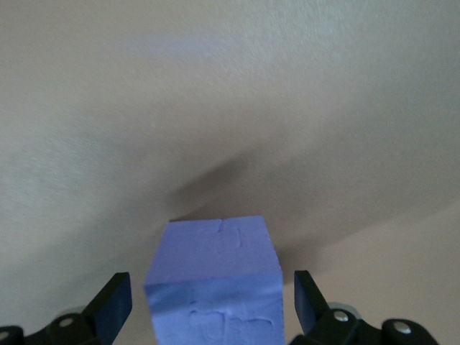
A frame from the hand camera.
Question: Range to the purple block located at (213, 287)?
A. 116 millimetres
B. 56 millimetres
Answer: A

